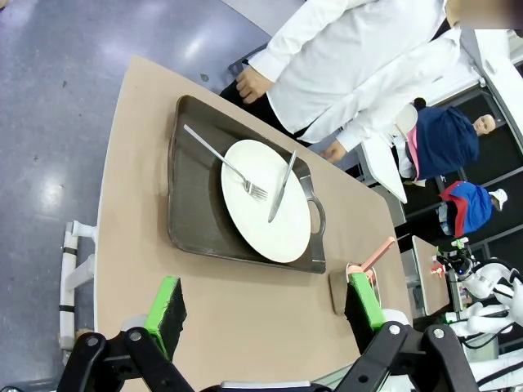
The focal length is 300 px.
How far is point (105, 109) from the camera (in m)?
1.292
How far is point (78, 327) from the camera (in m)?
0.878
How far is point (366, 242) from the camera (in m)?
0.924
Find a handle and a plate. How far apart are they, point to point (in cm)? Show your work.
Handle: at (193, 134), depth ≈ 49.1 cm
Plate: at (280, 240), depth ≈ 56.5 cm
Offset in the image plane ≈ 24.4 cm
Depth offset = 56.5 - 49.1 = 7.4 cm
Total distance = sqrt(offset in the image plane^2 + depth offset^2) = sqrt(24.4^2 + 7.4^2) = 25.5 cm
